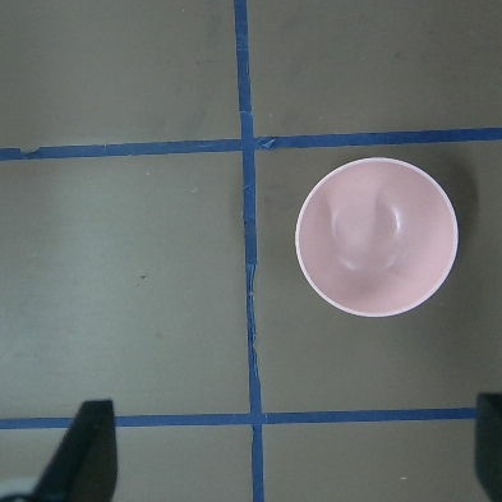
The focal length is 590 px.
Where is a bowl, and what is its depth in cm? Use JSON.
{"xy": [377, 226], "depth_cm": 48.6}
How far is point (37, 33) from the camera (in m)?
0.480
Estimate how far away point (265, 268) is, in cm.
49.8
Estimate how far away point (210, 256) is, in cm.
49.7
